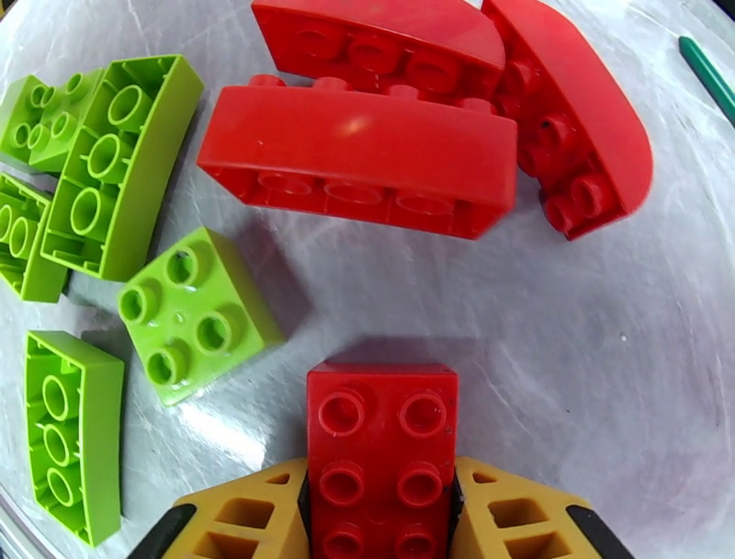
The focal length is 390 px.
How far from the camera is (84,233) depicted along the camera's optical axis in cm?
7.9

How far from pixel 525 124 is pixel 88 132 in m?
0.12

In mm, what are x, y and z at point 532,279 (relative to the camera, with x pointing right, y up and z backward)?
(41, 1, -97)

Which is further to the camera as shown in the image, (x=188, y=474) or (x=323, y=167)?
(x=188, y=474)

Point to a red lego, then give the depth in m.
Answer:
(382, 431), 0.071 m

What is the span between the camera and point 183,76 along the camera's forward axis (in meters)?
0.09

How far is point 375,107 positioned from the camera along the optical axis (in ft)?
0.23

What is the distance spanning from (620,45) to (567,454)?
0.483 ft

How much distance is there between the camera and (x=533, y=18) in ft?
0.23

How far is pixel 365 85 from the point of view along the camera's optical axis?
0.10m

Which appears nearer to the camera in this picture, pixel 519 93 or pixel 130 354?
pixel 519 93

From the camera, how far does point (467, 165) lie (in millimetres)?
68

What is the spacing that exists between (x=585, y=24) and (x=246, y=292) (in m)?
0.15

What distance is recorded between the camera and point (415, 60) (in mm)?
76

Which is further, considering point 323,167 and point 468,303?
point 468,303

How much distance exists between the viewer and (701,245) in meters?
0.10

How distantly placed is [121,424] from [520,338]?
0.12 m

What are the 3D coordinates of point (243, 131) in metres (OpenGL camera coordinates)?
(-0.026, 0.030, -0.070)
